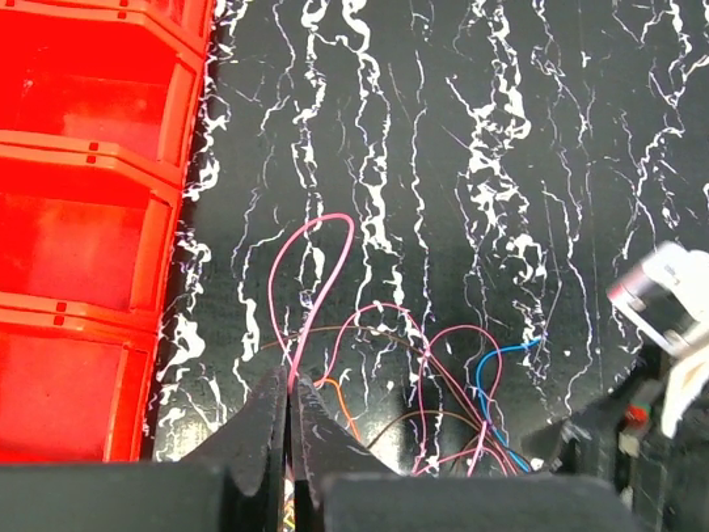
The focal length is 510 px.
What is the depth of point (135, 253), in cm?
44.1
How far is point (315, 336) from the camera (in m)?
0.434
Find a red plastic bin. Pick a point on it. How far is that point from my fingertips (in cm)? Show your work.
Where the fingertips would meet: pixel (292, 385), depth ≈ 14.9 cm
Red plastic bin: pixel (16, 228), depth ≈ 44.4 cm
Forward = object depth − fingertip depth = 44.4 − 14.9 = 29.5 cm
Right of the fingertips ≈ -24.6 cm
Down from the fingertips ≈ -9.9 cm
Total distance = √(forward² + right² + down²) = √(29.5² + (-24.6)² + (-9.9)²) = 39.7 cm
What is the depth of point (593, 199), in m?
0.457
